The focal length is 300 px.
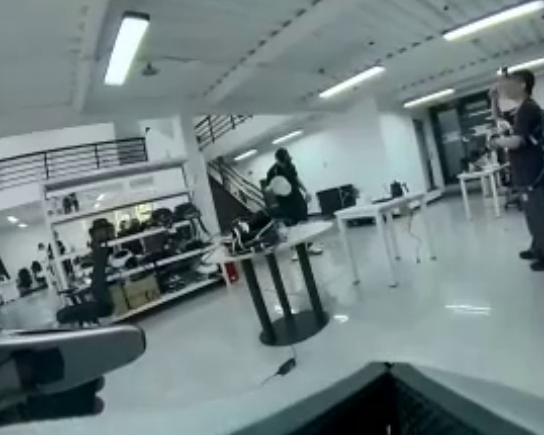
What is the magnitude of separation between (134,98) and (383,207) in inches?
145.42

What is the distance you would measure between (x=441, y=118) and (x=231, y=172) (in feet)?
11.71

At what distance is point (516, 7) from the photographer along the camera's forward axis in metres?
2.04

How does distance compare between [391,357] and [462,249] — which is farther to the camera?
[462,249]

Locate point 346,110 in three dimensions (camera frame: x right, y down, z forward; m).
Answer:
(1.085, -1.680, 4.536)

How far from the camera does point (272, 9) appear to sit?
9.061 ft

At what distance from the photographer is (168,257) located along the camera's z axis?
4.06 meters

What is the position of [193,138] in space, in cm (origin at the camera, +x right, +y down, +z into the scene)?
(-116.8, -111.7, 458.7)

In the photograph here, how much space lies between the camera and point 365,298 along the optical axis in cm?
252.1

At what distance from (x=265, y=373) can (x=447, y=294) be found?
1429 mm

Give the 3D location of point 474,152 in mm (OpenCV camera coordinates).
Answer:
(2973, -1014, 3853)

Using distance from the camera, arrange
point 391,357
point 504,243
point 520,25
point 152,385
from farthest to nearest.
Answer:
point 520,25
point 504,243
point 152,385
point 391,357

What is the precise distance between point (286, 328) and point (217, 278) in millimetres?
2193

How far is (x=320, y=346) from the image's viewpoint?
1978mm

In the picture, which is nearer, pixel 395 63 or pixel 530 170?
pixel 530 170

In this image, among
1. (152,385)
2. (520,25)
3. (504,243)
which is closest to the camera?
(152,385)

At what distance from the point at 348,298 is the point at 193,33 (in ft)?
9.91

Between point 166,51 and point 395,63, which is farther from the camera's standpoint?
point 395,63

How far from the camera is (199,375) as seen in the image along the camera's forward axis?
6.887 feet

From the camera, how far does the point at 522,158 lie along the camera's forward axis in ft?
5.36

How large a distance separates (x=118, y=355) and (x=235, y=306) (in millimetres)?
3303

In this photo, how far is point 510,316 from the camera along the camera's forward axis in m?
1.40

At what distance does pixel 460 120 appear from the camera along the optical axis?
394.4cm
